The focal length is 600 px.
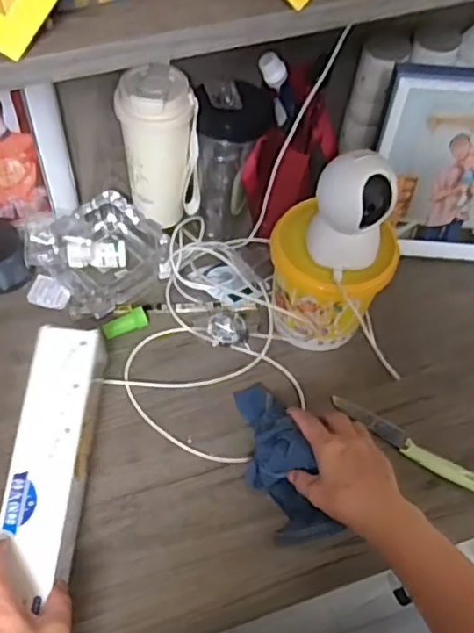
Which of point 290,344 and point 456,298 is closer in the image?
point 290,344

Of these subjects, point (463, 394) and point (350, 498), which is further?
point (463, 394)

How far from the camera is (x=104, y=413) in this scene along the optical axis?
671 mm

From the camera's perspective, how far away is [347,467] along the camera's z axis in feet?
1.75

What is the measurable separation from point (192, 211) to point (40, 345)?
308 millimetres

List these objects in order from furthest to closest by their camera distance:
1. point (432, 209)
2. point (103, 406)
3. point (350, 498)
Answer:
point (432, 209)
point (103, 406)
point (350, 498)

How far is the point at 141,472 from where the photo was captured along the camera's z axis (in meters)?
0.63

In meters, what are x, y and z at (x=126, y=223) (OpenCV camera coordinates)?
(-0.146, -0.117, 0.818)

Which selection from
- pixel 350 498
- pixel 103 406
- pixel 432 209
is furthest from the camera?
pixel 432 209

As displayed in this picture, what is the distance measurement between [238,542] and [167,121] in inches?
18.09

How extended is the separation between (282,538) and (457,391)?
28.8 cm

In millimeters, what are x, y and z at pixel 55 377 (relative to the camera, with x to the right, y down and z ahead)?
(-173, 59, 563)

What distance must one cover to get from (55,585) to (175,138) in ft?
1.68

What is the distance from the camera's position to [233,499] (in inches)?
24.08

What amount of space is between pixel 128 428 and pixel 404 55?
0.57 m

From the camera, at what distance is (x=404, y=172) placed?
78.6 centimetres

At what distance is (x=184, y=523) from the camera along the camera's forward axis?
590mm

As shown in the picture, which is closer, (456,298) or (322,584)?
(322,584)

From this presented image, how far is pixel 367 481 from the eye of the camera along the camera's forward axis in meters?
0.53

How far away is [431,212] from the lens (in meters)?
0.82

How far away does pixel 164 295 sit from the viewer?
770mm

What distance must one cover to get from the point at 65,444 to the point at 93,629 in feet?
0.58

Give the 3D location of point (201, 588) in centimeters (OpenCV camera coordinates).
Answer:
(-3.5, 26.8, 55.5)
